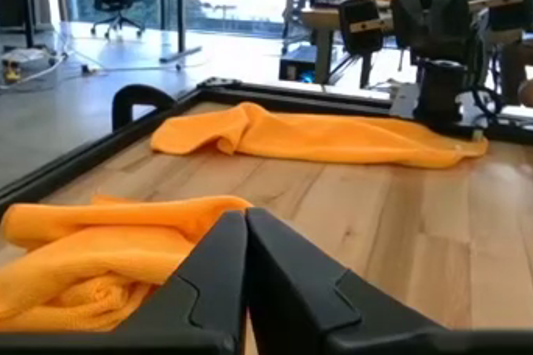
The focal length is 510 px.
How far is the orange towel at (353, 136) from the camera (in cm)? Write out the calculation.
Physical size ≈ 42.6 cm
Opposite edges: (162, 126), (487, 143)
Apparent size = √((487 - 162)² + (143 - 126)²) = 325 px
Depth = focal length × physical size / apparent size = 510 × 42.6 / 325 = 66.8 cm
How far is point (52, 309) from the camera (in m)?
0.326
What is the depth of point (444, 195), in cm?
52.9
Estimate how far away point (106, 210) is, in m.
0.398
